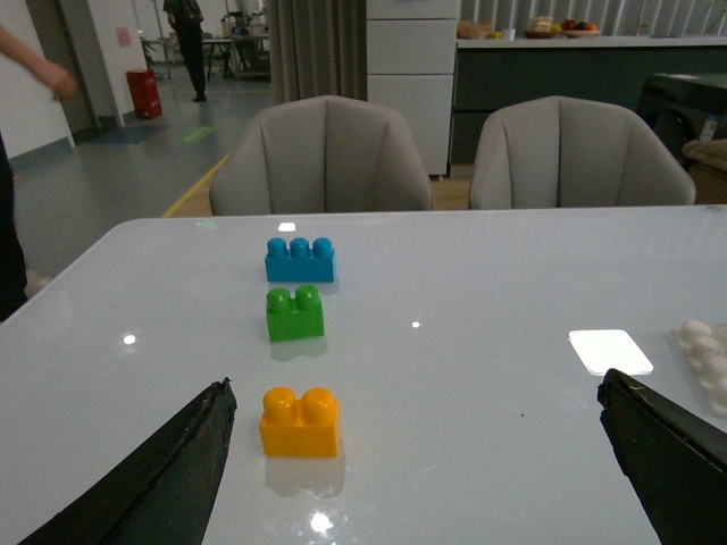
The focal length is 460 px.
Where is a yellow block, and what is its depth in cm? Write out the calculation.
Pixel: (301, 421)
Edge pixels: (260, 422), (339, 422)
Apparent size = 339 - 260 = 79 px
Physical size ≈ 6.4 cm
Distance from the camera = focal length * physical size / apparent size = 460 * 6.4 / 79 = 37.3 cm
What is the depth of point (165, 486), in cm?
7.2
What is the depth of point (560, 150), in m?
1.046
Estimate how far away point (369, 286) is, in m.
0.636
